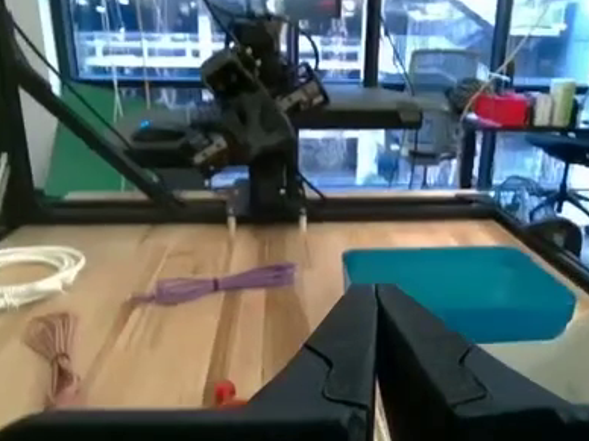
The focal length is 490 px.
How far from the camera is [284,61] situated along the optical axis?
0.635 m

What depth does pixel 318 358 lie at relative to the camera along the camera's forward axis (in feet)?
0.229

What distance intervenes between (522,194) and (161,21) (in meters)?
2.907

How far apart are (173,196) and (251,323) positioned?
0.353 meters

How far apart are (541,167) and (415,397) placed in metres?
4.023

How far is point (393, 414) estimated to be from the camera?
85 mm

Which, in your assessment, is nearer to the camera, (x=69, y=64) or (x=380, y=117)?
(x=380, y=117)

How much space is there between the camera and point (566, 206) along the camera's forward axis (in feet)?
11.613

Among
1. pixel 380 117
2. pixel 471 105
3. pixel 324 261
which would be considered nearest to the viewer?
pixel 324 261

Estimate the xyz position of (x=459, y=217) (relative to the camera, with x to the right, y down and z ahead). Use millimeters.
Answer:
(274, -5, 795)

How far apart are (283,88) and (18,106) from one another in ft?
1.298

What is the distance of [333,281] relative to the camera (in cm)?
57.7

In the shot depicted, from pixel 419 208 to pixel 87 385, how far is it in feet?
1.868

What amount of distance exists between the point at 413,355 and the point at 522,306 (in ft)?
1.143

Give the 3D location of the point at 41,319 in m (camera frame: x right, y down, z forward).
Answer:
(-0.243, 0.095, 0.494)

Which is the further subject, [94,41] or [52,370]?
[94,41]

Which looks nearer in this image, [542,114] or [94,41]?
[542,114]

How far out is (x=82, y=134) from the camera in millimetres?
727

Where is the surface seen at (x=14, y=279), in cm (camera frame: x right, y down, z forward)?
(-31.7, 6.7, 58.3)

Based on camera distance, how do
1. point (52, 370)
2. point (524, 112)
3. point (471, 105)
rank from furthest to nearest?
1. point (471, 105)
2. point (524, 112)
3. point (52, 370)

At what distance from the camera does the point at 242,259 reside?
0.642 metres

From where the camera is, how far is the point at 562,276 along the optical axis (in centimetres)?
58.5

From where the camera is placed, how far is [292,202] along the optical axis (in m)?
0.772
